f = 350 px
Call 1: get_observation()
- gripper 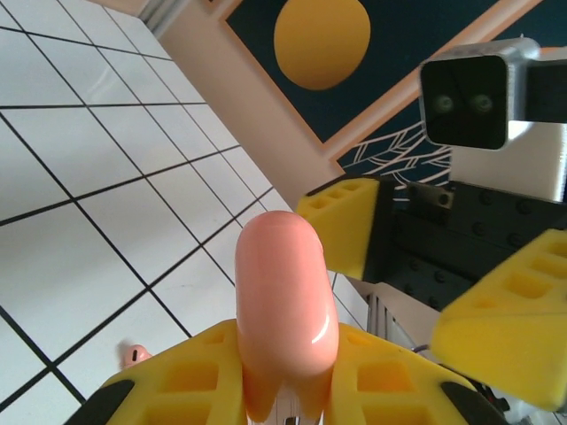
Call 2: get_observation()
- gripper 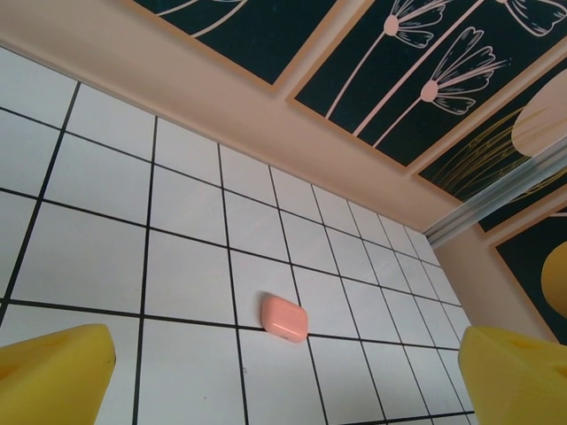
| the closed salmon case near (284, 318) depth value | 15 inches |
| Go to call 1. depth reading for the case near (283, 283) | 3 inches |
